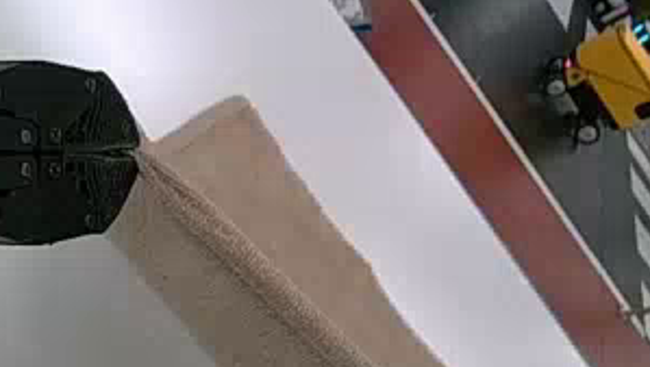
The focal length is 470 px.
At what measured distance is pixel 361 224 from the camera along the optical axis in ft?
1.559

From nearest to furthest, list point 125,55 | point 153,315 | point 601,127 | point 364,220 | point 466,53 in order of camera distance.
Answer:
point 153,315
point 125,55
point 364,220
point 466,53
point 601,127

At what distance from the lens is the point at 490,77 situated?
3.424 metres

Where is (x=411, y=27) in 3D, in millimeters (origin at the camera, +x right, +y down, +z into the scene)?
(517, -942, 2808)

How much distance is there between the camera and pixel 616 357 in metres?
3.016

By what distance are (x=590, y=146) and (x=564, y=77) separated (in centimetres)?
92.1

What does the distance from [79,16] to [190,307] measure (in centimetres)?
23.1

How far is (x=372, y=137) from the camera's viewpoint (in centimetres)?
53.8

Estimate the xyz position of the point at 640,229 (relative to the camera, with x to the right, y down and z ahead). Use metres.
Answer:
(2.905, 0.414, 4.563)

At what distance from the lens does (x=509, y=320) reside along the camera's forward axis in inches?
23.68

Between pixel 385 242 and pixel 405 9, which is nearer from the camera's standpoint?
pixel 385 242

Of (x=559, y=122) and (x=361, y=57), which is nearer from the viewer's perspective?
(x=361, y=57)

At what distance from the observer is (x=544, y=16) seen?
5.477 metres

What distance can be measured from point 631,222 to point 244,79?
4929mm

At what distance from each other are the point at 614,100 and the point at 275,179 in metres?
4.302

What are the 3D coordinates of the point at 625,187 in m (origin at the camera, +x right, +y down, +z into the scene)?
(2.916, 0.034, 4.780)

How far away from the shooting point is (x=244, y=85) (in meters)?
0.430

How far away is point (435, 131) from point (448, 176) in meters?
1.937

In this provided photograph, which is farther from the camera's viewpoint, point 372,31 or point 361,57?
point 372,31

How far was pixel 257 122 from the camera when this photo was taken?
0.408 metres

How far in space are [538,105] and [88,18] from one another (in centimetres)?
414.9

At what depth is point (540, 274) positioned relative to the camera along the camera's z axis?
2714mm

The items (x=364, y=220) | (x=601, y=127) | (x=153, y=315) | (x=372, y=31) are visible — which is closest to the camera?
(x=153, y=315)
